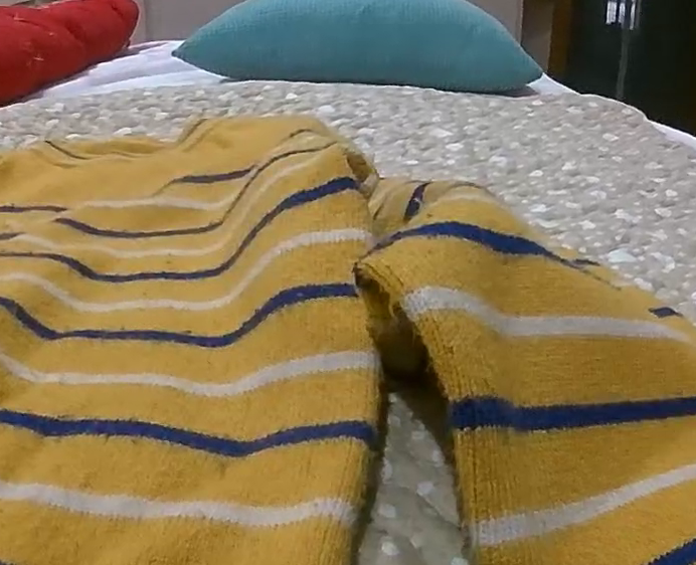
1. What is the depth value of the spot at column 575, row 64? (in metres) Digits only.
2.893
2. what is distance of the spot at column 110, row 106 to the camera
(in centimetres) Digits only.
56.9
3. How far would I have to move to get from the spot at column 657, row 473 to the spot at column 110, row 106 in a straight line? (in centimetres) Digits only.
58.1
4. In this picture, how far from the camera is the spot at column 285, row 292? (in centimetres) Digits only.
15.7
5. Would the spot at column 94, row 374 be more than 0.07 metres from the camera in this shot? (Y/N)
Y
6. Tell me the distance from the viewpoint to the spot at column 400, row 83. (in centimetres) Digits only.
70.2
